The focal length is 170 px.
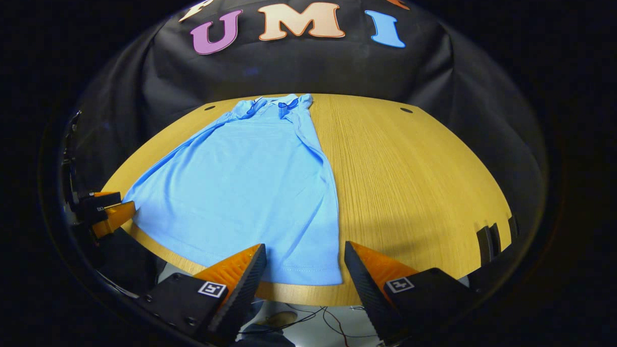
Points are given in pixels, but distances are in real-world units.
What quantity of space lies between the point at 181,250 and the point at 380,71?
89.2 centimetres

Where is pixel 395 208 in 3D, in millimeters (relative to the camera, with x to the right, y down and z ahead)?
(110, 50, 179)

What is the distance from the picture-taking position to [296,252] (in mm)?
146

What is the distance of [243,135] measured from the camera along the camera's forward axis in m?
0.333

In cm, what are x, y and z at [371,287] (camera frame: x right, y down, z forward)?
(4.0, 7.9, 7.0)

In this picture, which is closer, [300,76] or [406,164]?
[406,164]

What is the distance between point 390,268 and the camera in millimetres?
86

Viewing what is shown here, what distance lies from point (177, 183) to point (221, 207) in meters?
0.126

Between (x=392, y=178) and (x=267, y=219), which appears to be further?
(x=392, y=178)

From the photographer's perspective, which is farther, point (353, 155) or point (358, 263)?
point (353, 155)

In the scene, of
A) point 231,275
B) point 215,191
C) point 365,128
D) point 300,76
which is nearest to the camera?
point 231,275

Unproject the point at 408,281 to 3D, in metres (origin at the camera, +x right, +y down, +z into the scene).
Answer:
(0.060, 0.071, 0.060)

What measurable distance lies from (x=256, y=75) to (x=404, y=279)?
32.18 inches

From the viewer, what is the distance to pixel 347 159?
25.6 cm

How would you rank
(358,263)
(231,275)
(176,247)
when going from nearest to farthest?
1. (231,275)
2. (358,263)
3. (176,247)

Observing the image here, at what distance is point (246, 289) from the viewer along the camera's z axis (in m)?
0.074

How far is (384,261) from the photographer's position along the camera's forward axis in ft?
0.319

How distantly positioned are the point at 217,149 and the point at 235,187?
0.138 metres

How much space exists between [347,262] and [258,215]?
0.389ft

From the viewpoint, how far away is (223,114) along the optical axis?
1.363ft

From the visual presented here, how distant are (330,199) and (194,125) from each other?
1.731 feet

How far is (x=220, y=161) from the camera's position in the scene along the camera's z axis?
0.263 m

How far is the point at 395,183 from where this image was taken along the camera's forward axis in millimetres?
212
